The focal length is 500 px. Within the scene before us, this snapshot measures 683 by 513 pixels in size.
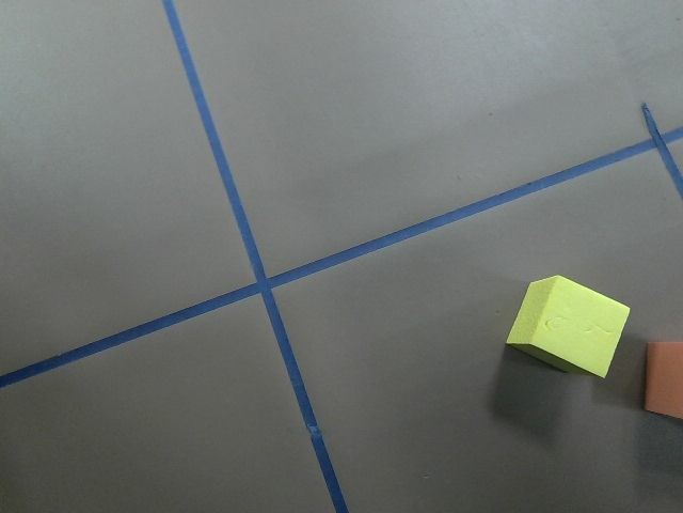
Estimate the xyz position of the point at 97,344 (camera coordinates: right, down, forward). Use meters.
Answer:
(-0.218, 0.076, 0.442)

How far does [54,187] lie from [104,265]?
9.0 cm

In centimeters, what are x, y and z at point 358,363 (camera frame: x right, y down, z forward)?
(1.4, 9.3, 44.0)

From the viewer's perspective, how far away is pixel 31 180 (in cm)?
46.6

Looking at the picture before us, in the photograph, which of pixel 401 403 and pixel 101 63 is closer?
pixel 401 403

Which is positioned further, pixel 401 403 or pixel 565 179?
pixel 565 179

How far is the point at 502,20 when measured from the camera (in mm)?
495

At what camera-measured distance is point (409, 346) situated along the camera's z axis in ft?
1.452

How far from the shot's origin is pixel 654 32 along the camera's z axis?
49.4 centimetres

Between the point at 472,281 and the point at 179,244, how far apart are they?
0.270 metres

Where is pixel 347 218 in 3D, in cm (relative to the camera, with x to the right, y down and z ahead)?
(0.5, -3.8, 46.2)

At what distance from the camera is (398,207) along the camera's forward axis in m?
0.464

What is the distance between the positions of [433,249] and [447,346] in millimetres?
89

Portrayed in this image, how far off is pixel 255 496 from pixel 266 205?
0.836 ft

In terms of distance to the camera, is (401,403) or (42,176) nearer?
(401,403)

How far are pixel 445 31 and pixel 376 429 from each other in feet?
1.264

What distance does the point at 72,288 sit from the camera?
1.476 ft

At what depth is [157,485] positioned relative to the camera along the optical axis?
42.3cm

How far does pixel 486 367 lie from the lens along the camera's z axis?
1.443 feet

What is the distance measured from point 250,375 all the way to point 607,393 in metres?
0.315

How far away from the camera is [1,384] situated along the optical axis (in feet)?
1.430
